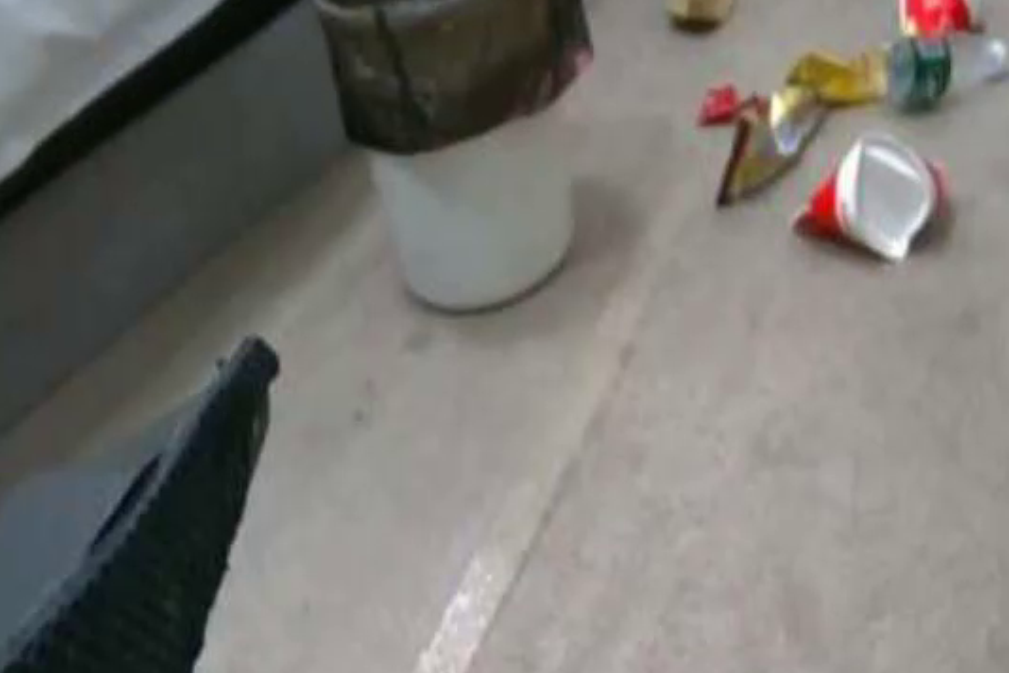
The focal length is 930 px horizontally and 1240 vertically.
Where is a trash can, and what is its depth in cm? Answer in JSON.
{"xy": [452, 14], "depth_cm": 82.4}
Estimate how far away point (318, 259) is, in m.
1.113
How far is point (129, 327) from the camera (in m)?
1.082
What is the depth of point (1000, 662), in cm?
60.2
